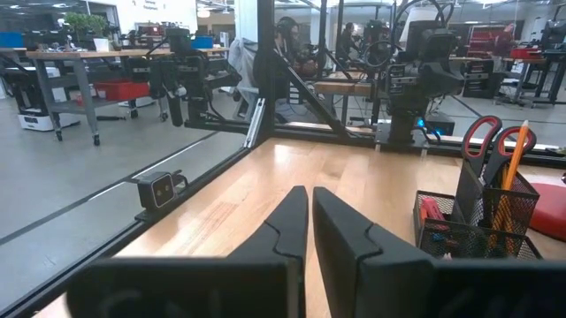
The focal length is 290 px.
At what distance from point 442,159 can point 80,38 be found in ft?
13.24

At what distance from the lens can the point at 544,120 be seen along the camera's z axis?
3.52m

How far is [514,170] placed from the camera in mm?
348

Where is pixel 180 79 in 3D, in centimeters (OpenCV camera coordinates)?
(-26.9, -21.1, 76.2)

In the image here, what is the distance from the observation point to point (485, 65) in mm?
522

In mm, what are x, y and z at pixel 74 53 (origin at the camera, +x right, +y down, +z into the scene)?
(-2094, -1063, 2876)

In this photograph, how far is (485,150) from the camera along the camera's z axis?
37.6 cm

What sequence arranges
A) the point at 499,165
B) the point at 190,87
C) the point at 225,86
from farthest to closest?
the point at 225,86 → the point at 190,87 → the point at 499,165

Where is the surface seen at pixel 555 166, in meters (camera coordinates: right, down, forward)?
(0.592, 0.017, 0.616)

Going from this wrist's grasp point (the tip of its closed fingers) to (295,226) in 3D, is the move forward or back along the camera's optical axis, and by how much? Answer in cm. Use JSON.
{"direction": "back", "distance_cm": 3.5}

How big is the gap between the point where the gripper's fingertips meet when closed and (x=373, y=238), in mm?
42

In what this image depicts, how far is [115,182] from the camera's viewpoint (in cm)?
241.4

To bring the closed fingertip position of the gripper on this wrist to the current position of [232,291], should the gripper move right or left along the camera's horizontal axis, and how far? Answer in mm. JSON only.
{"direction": "left", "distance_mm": 17}

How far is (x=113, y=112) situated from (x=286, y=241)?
5.28 meters

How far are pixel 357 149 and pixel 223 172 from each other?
0.34 meters

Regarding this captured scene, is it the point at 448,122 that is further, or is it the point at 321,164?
the point at 448,122

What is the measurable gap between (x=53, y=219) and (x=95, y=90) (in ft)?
7.22

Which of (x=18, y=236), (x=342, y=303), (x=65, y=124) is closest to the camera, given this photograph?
(x=342, y=303)

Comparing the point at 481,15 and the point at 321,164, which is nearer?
the point at 321,164

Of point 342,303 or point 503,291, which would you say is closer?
point 503,291

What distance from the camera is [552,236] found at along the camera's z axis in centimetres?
39.3

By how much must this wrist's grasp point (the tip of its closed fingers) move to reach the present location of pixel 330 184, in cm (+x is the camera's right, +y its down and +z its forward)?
(8.1, 3.0, 43.4)

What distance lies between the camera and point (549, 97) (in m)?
4.05

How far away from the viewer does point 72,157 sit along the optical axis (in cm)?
292.5

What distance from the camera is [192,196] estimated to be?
498 mm

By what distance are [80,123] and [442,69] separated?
4.86 m

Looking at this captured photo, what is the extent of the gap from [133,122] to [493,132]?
463.9cm
